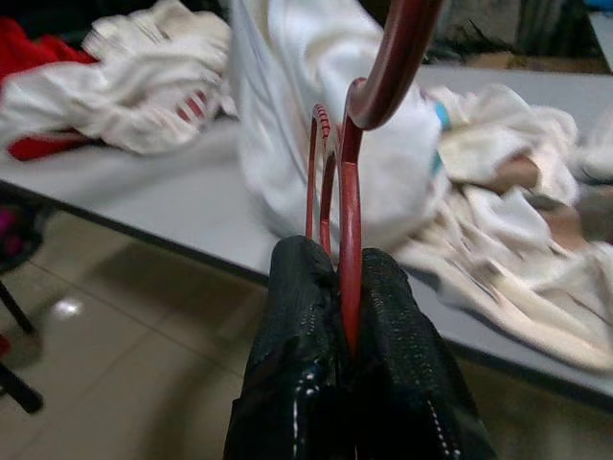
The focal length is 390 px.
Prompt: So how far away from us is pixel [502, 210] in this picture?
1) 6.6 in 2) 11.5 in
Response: 2)

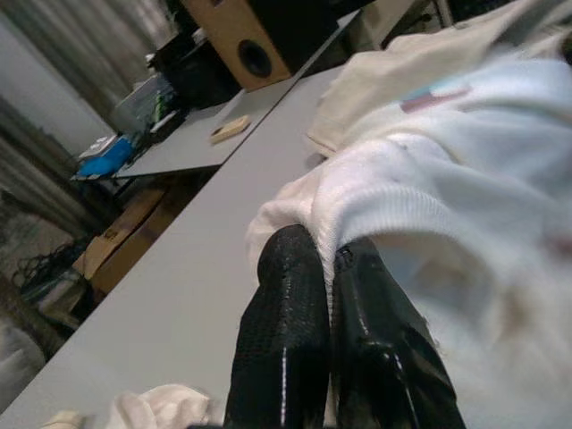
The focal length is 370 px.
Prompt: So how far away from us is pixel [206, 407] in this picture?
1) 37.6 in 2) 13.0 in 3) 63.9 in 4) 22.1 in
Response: 2)

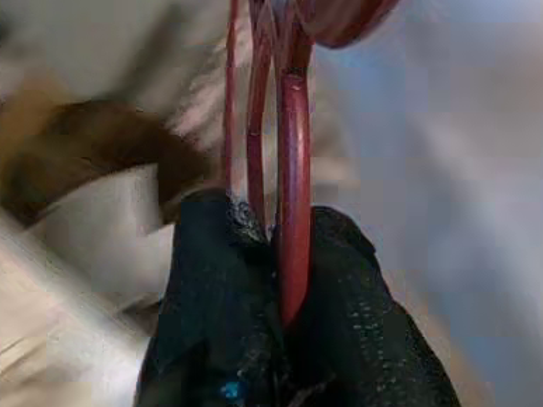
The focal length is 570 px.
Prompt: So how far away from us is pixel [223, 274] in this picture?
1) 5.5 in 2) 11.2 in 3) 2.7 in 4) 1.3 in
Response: 3)

